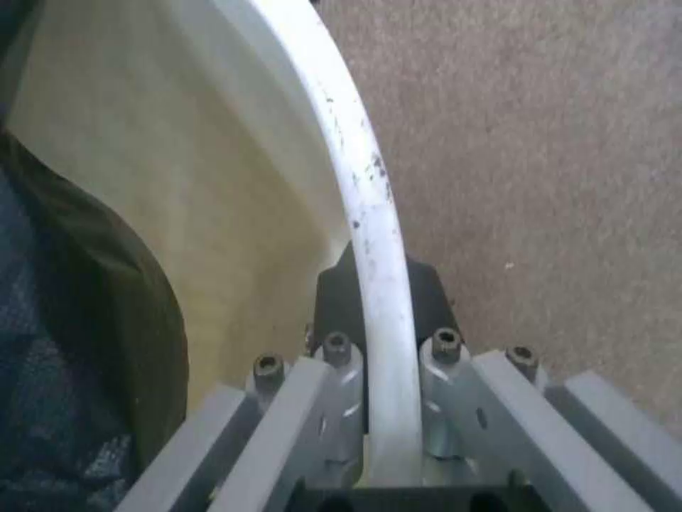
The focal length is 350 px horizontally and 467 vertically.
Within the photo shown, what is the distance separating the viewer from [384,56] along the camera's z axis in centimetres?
38.2

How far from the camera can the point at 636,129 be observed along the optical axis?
0.964ft

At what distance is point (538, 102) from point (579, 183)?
0.068 m

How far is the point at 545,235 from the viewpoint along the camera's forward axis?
0.307m

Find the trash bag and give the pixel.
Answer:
(64, 334)

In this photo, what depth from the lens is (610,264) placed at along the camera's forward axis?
0.288 metres

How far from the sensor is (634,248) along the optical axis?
11.21 inches

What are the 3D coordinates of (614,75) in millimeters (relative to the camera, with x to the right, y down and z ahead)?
(242, -121, 305)

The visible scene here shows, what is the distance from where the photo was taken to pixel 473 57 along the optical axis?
0.348 meters

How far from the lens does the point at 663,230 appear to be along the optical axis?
0.919 ft

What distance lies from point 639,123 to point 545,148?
0.236 feet

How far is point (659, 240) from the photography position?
280 mm

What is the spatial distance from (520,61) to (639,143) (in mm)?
114

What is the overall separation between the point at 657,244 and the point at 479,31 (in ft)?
0.701

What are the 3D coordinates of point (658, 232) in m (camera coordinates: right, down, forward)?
(0.259, -0.016, 0.281)
